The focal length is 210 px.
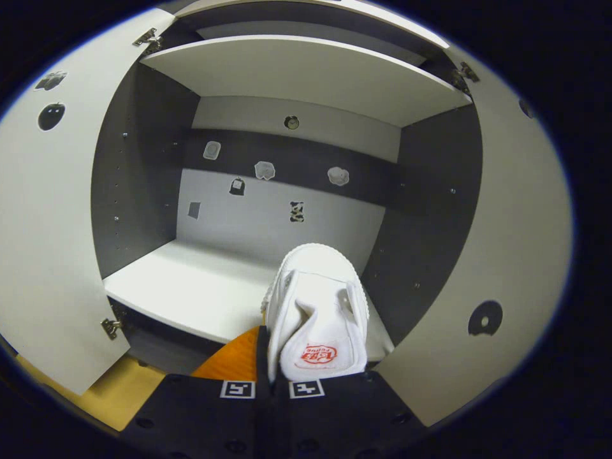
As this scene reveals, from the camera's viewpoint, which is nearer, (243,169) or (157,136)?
(157,136)

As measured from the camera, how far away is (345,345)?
0.101m

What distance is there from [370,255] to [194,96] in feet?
1.998

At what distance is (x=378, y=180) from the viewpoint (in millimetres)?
422

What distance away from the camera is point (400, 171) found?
390 mm

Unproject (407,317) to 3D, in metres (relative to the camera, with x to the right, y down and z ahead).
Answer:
(0.158, 0.144, 0.250)

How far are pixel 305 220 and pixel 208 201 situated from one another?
0.752 feet

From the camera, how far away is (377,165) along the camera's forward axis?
413 mm

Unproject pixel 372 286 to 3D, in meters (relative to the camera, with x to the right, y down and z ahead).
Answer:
(0.147, 0.135, 0.406)

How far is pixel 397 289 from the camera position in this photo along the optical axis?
0.307 m

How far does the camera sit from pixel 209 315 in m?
0.236

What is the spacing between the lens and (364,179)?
0.421 metres

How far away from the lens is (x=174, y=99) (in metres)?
0.269

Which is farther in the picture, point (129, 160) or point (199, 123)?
point (199, 123)

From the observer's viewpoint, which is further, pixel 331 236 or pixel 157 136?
pixel 331 236

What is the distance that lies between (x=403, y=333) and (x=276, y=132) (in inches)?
18.88

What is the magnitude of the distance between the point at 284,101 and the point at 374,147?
230mm

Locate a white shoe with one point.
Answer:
(318, 312)

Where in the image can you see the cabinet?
(299, 77)
